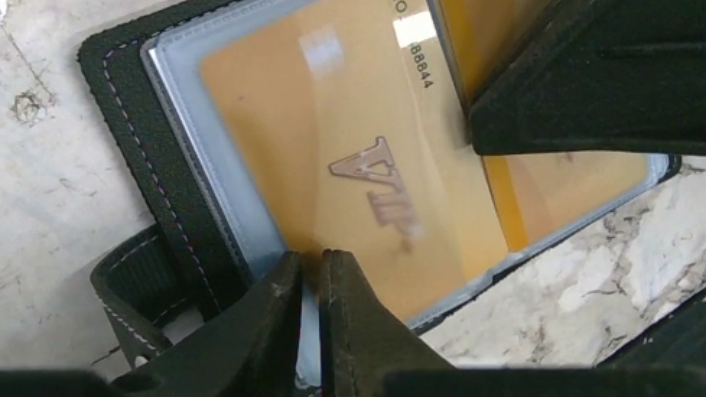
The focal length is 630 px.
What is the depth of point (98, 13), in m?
0.126
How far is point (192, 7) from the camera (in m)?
0.130
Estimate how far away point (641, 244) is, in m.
0.218
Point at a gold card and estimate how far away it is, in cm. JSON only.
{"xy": [334, 97], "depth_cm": 14.3}
